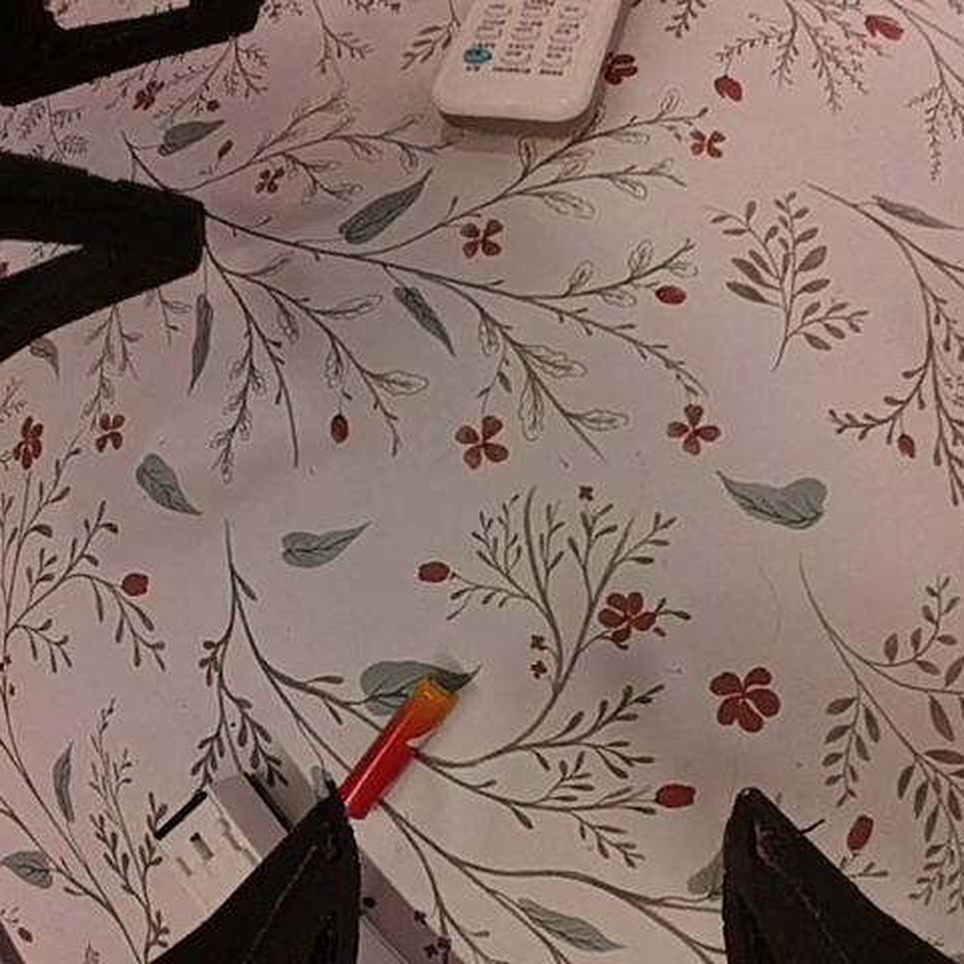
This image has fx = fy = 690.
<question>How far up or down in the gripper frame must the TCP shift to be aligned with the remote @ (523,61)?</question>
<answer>Go 12.3 cm up.</answer>
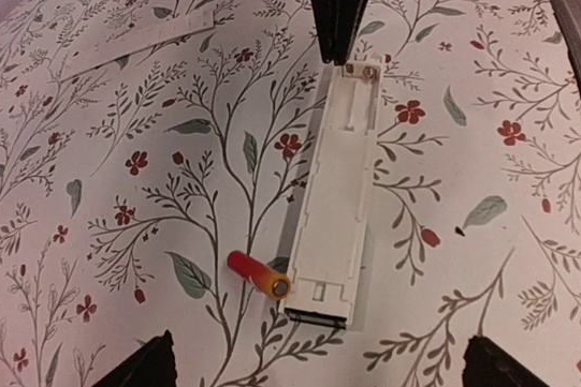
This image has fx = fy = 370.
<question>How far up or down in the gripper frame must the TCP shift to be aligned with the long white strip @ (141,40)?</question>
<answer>Go 7.4 cm up.</answer>
